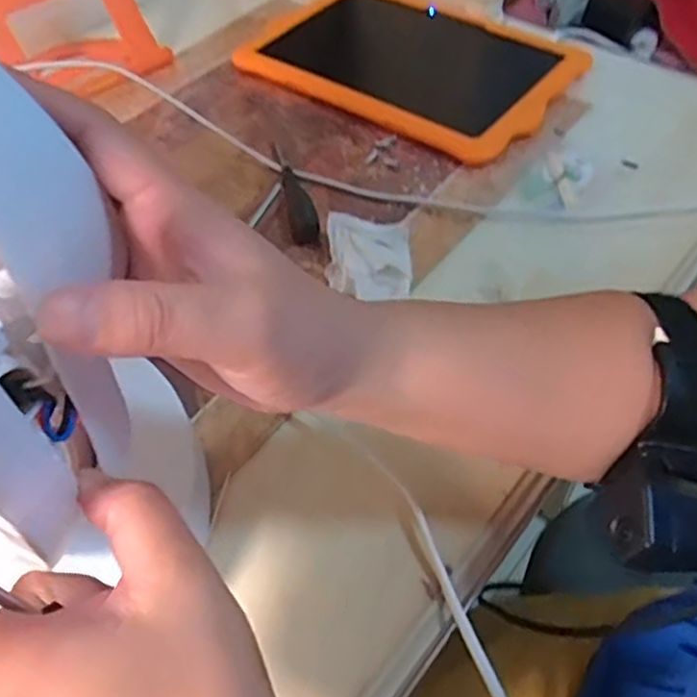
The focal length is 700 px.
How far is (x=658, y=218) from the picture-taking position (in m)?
0.481

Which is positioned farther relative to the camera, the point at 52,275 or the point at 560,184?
the point at 560,184

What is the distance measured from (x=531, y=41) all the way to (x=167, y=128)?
325 mm

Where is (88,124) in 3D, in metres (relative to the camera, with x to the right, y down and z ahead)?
(-0.077, -0.067, 0.207)

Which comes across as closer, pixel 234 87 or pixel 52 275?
pixel 52 275

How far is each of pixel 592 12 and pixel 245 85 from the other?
0.839 meters

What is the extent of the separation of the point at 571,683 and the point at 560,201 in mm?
311

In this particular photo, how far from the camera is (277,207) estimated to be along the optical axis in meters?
0.495

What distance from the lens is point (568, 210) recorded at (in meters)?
0.485

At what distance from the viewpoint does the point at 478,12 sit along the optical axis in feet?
2.064

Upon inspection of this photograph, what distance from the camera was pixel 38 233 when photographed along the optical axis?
21.1 cm

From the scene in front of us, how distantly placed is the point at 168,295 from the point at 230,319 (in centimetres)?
1.7

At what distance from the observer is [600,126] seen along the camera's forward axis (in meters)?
0.555

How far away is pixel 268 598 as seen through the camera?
327 millimetres

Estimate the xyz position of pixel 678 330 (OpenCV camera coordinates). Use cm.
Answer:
(13.7, -0.8, 29.1)

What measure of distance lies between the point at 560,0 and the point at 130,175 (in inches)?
47.31

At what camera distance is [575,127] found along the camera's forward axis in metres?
0.543

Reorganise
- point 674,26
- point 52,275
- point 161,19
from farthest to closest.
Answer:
point 674,26
point 161,19
point 52,275

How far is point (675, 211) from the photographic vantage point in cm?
48.1

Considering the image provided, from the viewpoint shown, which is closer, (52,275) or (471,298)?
(52,275)

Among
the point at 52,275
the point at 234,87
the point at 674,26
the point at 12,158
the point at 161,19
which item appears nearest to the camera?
the point at 12,158

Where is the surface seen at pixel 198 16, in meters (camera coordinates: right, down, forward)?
(-0.159, -0.352, 0.734)

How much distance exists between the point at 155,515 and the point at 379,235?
0.279 metres
